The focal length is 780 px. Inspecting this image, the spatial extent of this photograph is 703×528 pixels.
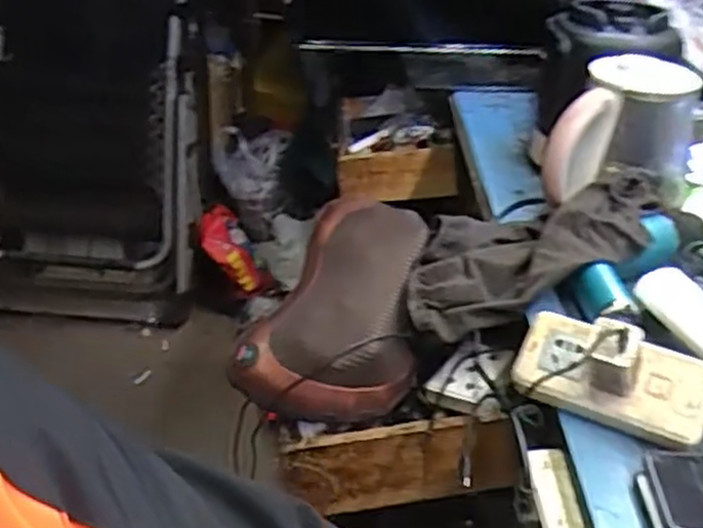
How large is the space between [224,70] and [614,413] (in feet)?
6.159

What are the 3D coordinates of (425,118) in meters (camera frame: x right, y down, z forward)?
(0.156, -0.306, 1.621)

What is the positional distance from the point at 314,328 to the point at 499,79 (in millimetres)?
952

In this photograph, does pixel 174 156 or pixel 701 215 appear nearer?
pixel 701 215

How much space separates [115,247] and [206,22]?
2.274 ft

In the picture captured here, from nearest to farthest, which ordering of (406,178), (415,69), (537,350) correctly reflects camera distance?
(537,350), (406,178), (415,69)

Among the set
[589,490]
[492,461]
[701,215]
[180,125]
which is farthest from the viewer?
[180,125]

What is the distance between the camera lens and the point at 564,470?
0.618 meters

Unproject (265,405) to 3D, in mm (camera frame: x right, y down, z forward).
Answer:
(-89, 147, 815)

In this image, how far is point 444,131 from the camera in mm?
1581

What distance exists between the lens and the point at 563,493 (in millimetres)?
596

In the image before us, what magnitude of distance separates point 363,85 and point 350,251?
4.075 ft

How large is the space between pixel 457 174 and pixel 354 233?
1.985 feet

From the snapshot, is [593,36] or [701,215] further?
[593,36]

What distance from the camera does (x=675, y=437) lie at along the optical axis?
58.3cm

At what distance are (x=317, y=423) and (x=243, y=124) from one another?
71.86 inches

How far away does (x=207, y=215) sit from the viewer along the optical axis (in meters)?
2.236

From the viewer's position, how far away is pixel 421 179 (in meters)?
1.525

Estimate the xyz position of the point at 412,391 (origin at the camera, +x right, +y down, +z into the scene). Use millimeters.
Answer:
(67, 139, 843)

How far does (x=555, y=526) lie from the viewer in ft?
1.897

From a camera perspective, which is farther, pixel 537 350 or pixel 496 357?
pixel 496 357

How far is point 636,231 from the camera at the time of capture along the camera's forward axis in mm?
813

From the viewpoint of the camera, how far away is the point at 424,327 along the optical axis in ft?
2.593
